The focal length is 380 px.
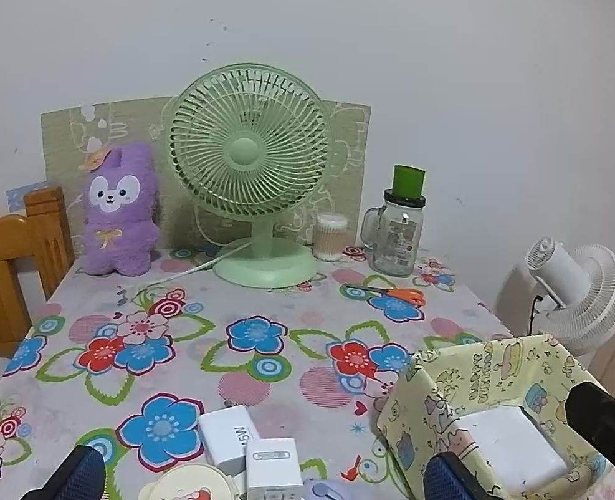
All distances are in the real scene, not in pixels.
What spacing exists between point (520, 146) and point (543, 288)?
13.01 inches

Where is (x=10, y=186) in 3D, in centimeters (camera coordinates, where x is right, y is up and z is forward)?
(-54.8, 15.8, 56.5)

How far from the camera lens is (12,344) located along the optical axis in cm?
64.1

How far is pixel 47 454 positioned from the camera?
248 millimetres

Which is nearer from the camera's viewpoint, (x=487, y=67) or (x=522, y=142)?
(x=487, y=67)

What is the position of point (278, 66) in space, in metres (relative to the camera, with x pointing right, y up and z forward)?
(-0.041, 0.327, 0.620)

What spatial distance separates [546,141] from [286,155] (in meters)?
0.703

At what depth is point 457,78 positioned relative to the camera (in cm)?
68.8

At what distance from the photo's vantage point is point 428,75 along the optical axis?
677 millimetres

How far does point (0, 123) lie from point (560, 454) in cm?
96.6

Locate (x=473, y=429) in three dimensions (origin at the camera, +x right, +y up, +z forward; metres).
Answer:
(0.173, -0.169, 0.330)

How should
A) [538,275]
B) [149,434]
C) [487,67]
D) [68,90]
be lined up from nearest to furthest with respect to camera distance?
[149,434] → [68,90] → [487,67] → [538,275]

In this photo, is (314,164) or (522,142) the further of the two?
(522,142)

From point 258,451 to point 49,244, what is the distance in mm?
575

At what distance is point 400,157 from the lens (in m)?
0.732

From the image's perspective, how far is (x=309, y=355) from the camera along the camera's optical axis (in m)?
0.430

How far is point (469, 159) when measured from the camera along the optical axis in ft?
2.501

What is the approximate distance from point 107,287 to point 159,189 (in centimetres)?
20.6

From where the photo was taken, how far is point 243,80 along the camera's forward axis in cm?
43.5

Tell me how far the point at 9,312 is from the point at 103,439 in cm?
54.9

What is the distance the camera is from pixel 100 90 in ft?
1.835

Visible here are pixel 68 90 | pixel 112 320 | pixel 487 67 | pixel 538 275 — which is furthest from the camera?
pixel 538 275

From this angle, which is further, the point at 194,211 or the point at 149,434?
the point at 194,211
